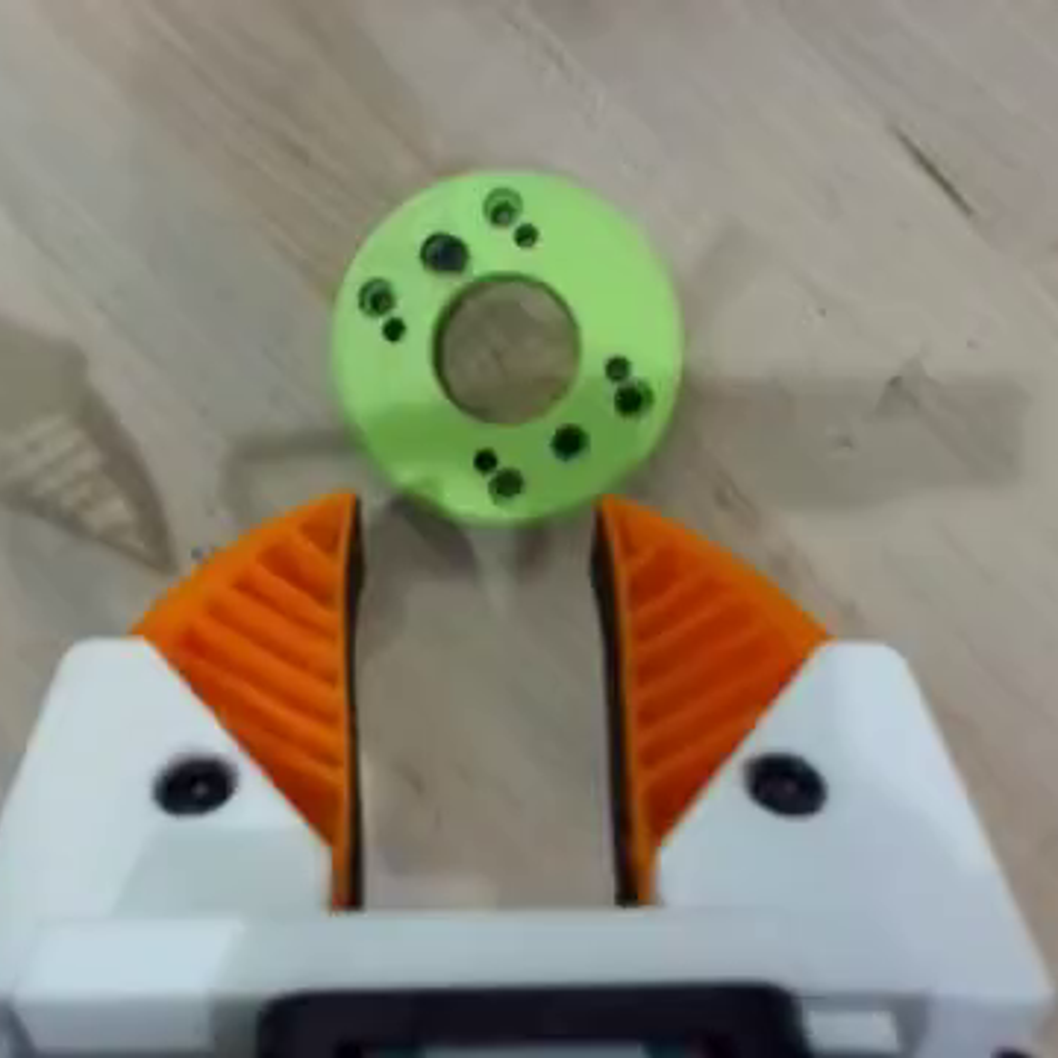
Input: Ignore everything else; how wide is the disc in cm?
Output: 8.7 centimetres.
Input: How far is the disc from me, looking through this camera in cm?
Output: 26.7 centimetres.
